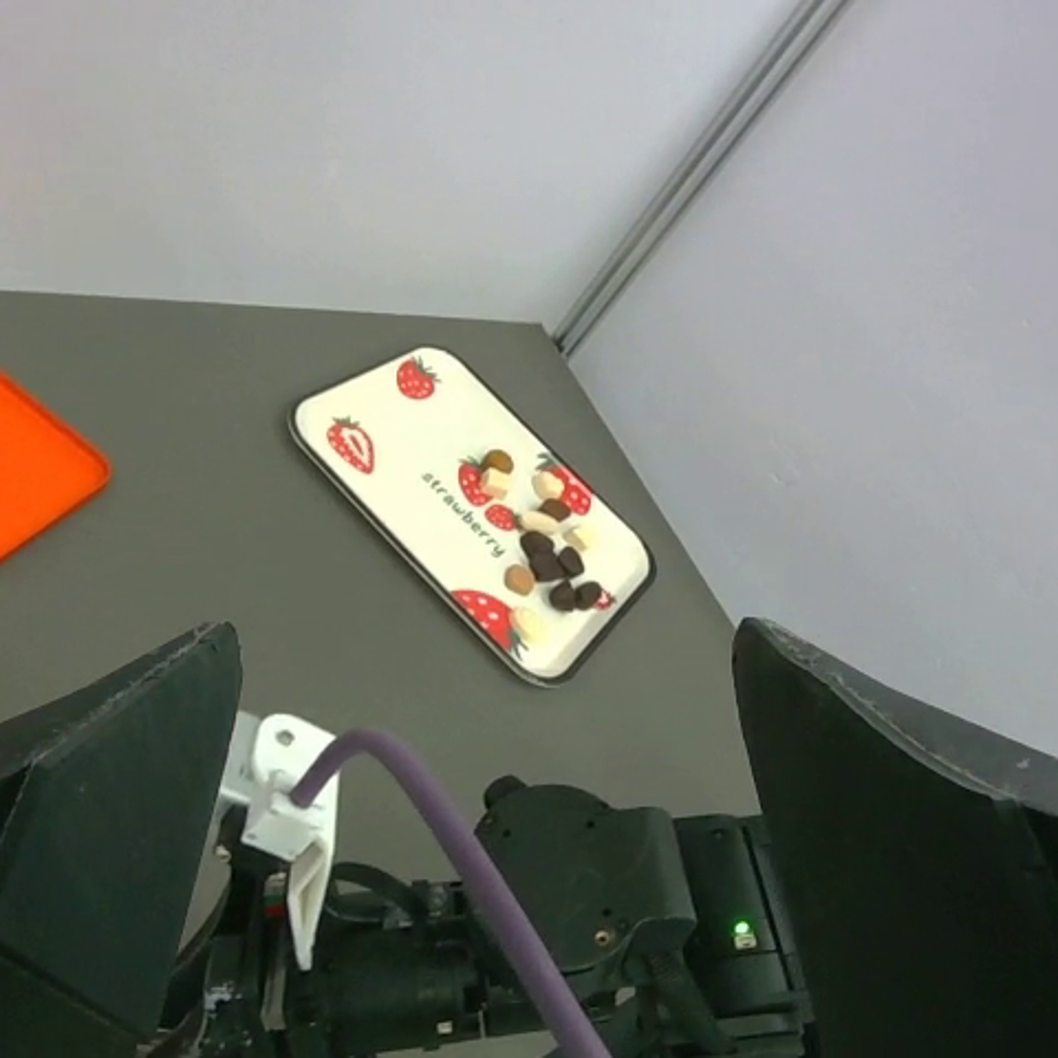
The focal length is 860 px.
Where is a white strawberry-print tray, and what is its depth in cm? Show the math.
Pixel: (402, 435)
Opposite edges: (350, 377), (604, 631)
Apparent size = √((604 − 350)² + (631 − 377)²) = 359 px
Real size ≈ 35.3 cm
Depth = focal length × real size ÷ apparent size = 860 × 35.3 ÷ 359 = 84.6 cm
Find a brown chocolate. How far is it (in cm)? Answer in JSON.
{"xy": [547, 571], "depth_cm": 82.6}
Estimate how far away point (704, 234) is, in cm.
98.4
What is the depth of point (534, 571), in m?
0.824
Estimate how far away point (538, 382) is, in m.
1.033
